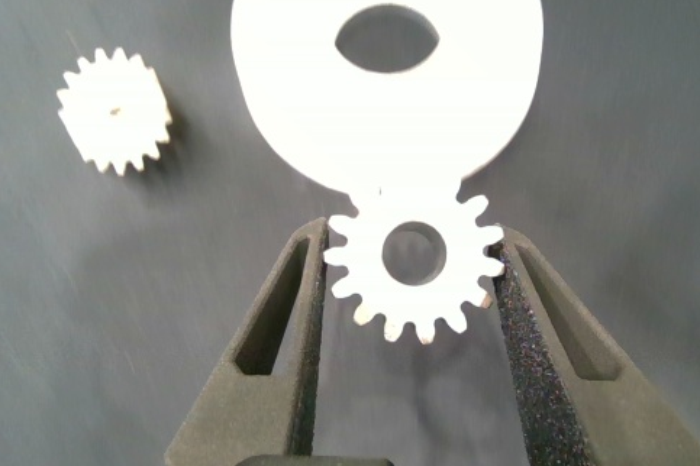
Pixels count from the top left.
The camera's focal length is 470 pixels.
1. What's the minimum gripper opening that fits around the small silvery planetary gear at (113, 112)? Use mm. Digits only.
42
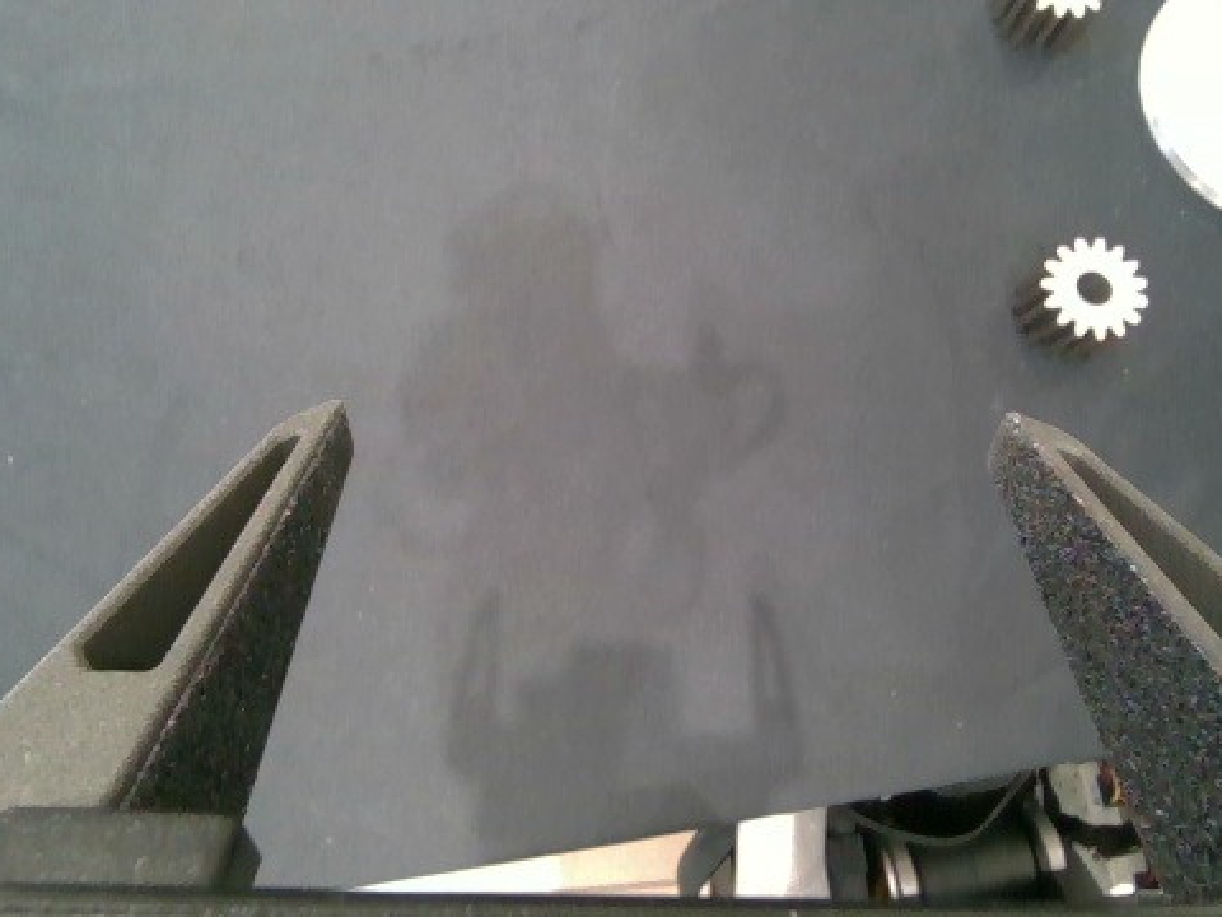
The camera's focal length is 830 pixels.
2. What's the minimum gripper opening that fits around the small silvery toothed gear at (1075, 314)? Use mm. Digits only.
44
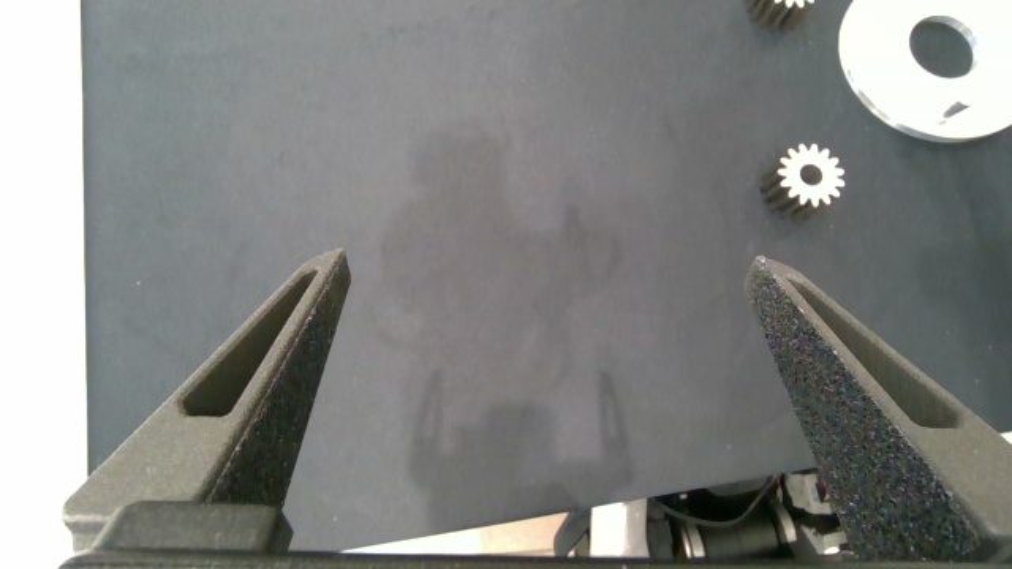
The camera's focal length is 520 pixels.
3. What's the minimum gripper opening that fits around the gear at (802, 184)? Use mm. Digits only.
41
